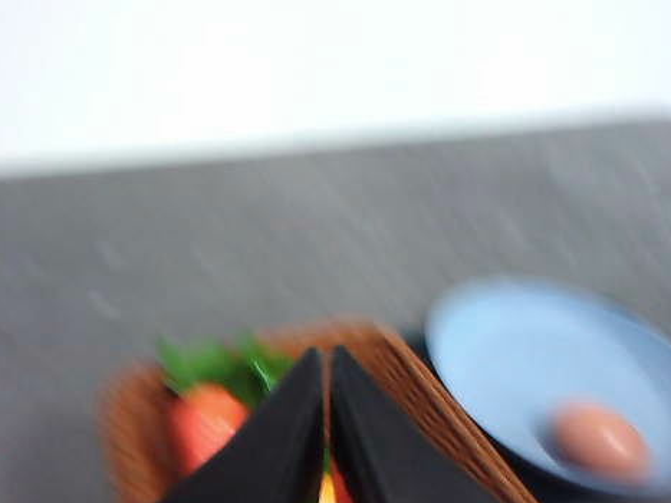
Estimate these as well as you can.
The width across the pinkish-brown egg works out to 4.2 centimeters.
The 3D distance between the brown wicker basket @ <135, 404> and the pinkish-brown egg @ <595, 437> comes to 29.2 centimeters.
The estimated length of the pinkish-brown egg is 6.9 centimeters.
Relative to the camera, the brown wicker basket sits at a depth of 37.5 centimeters.
